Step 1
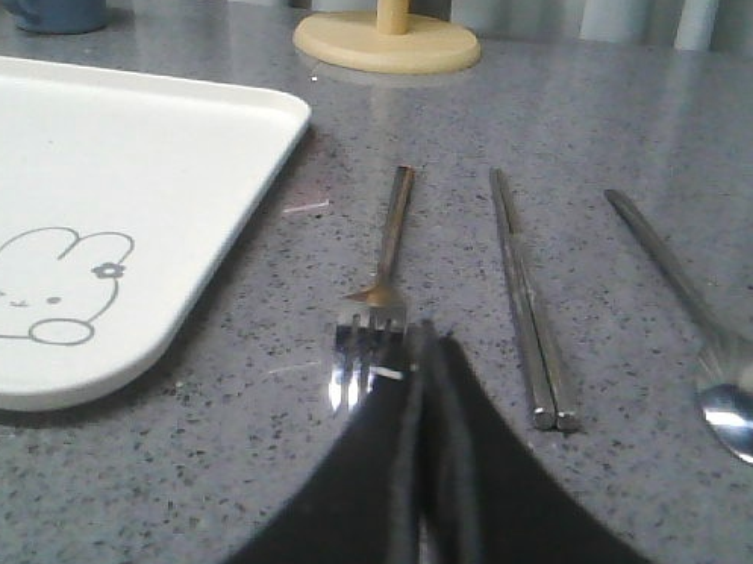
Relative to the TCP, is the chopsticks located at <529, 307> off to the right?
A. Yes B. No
A
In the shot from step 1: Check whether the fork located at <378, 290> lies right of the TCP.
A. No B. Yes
A
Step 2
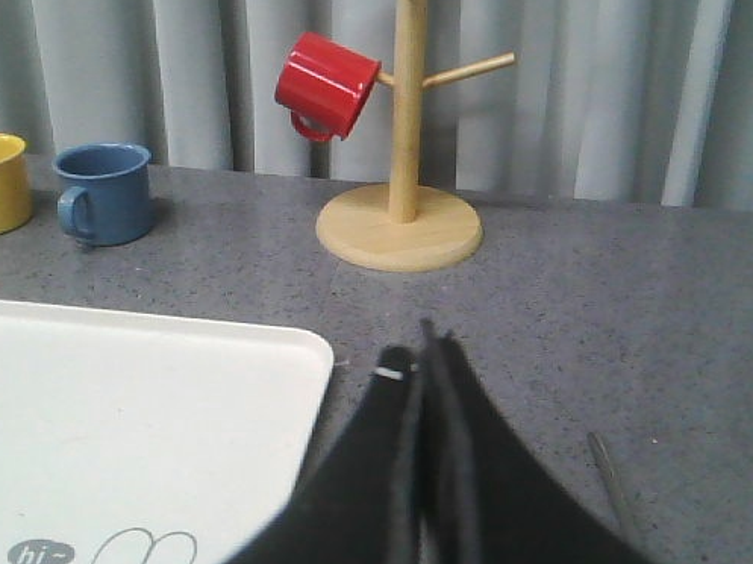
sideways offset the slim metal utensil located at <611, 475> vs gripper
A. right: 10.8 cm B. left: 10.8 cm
A
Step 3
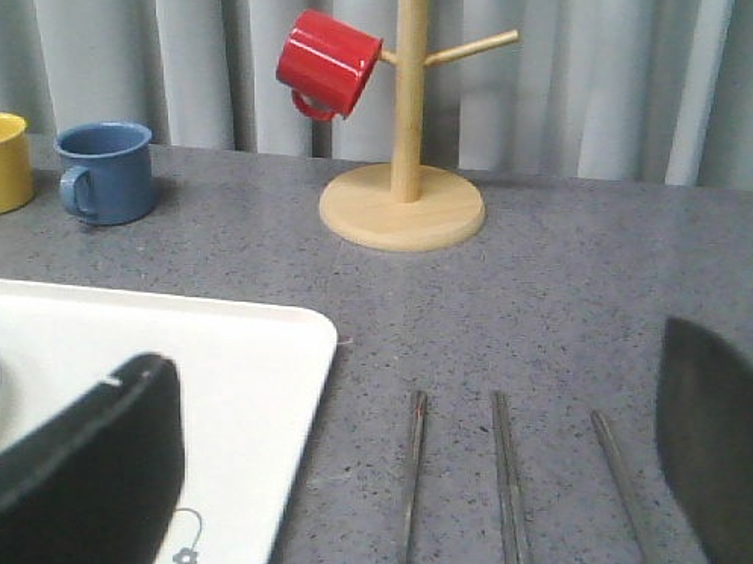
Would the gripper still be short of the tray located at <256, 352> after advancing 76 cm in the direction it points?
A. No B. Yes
A
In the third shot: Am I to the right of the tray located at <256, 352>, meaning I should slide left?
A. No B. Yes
B
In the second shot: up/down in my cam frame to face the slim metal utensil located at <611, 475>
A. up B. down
B
